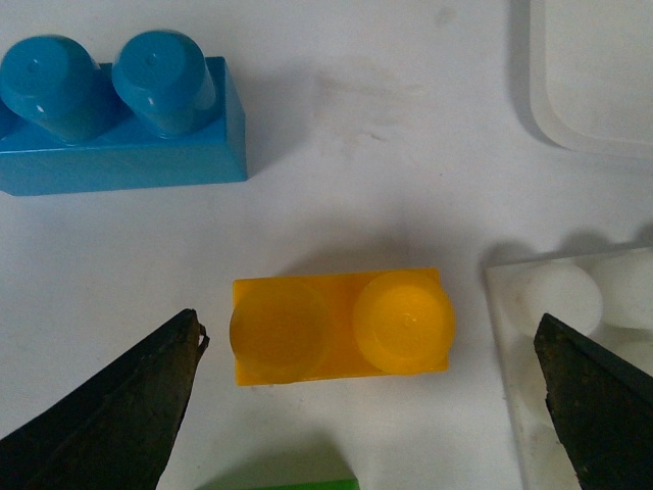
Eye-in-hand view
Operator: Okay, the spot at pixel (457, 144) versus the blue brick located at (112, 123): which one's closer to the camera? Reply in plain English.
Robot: The blue brick located at (112, 123) is nearer.
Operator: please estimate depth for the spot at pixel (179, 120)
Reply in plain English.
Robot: 11.9 cm from the camera.
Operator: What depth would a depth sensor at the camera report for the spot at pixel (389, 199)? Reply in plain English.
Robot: About 16.8 cm.
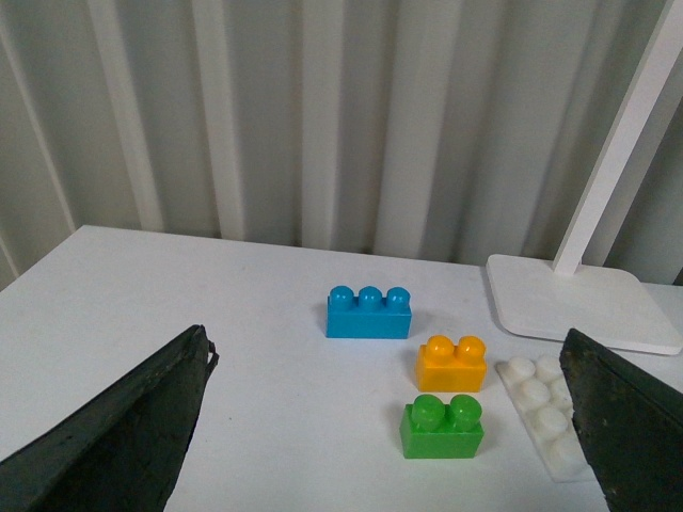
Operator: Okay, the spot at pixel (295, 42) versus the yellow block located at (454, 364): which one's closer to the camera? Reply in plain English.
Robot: The yellow block located at (454, 364) is nearer.
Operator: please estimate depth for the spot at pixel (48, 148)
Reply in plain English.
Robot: 66.9 cm from the camera.
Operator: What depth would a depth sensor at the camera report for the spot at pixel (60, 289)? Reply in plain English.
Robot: About 55.5 cm.
